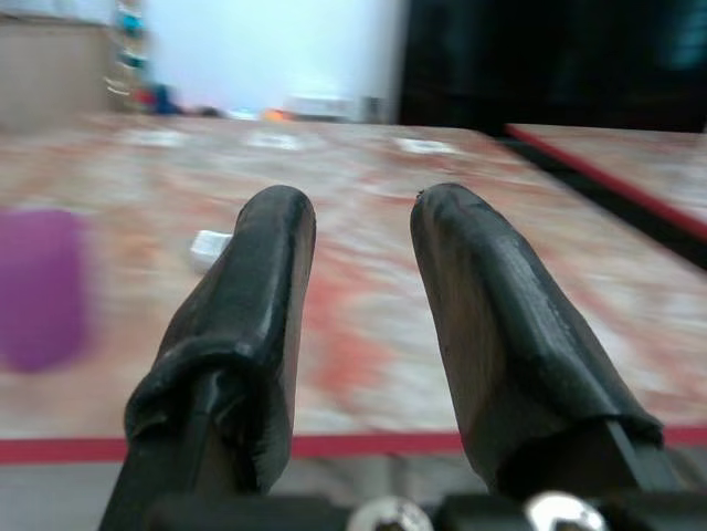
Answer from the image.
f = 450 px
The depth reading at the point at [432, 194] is 95 mm.
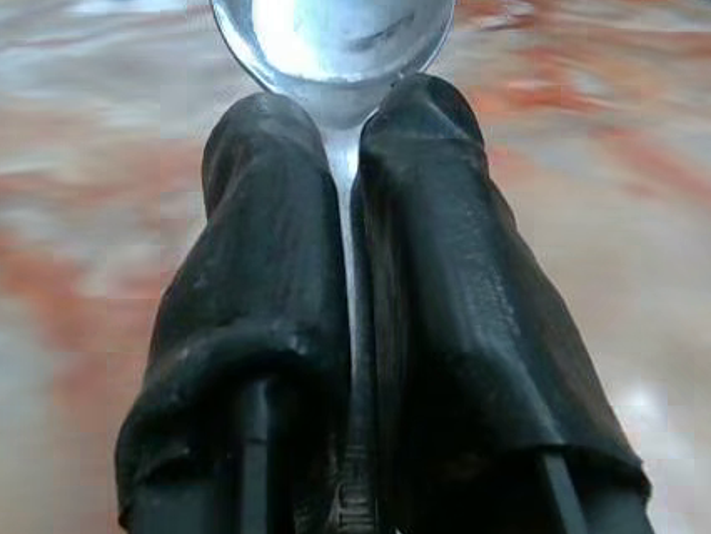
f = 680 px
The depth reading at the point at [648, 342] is 231 mm.
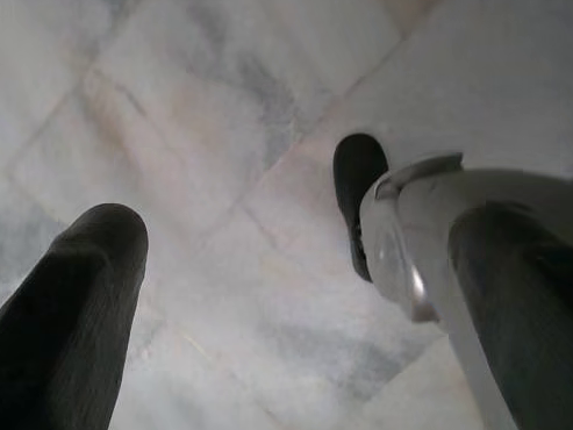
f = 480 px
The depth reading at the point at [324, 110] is 595 mm.
